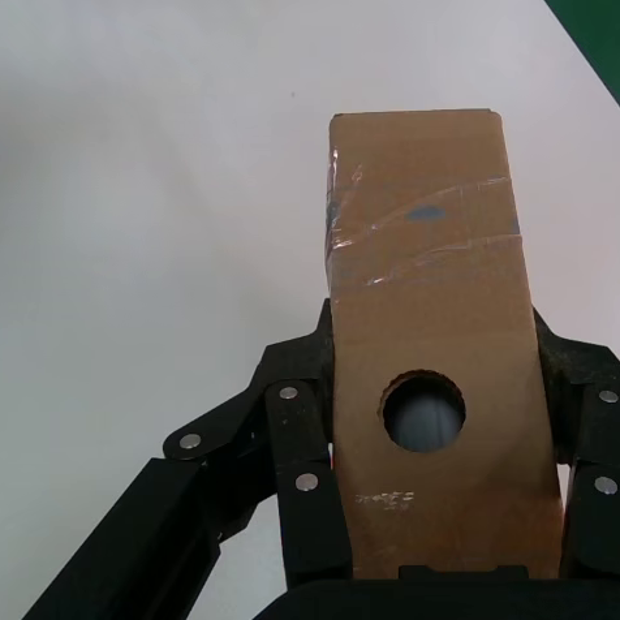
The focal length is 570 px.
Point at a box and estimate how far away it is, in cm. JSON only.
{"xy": [452, 508], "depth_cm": 12.4}
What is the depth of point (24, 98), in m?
0.464
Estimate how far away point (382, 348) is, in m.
0.138
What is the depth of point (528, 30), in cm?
52.0
